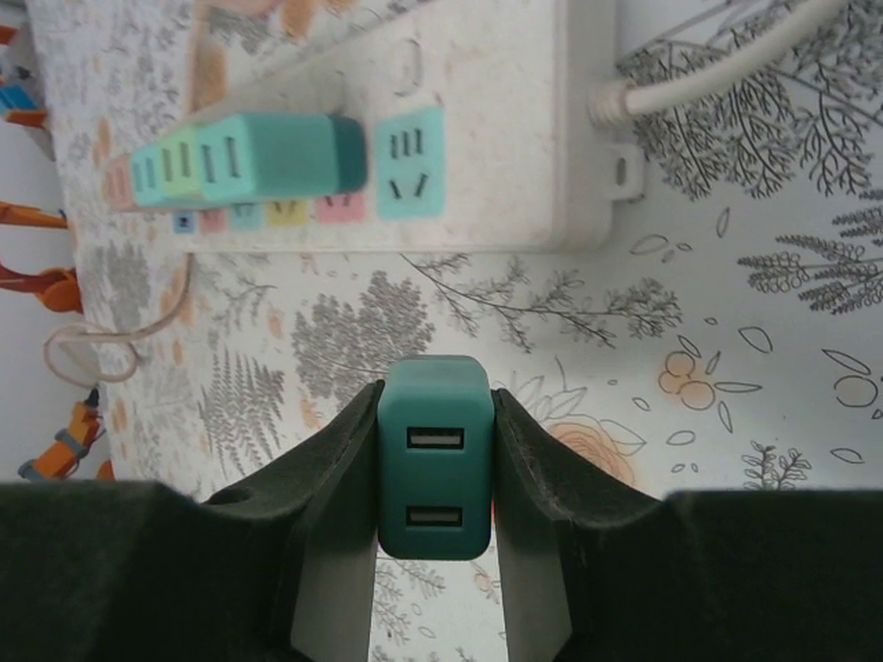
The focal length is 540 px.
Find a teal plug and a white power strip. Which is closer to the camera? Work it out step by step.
Teal plug: pixel (436, 406), depth ≈ 12.1 cm
White power strip: pixel (467, 93), depth ≈ 16.0 cm
Comparison: 12.1 < 16.0
Answer: teal plug
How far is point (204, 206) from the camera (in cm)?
25.2
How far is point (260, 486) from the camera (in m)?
0.079
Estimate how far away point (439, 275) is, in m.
0.222
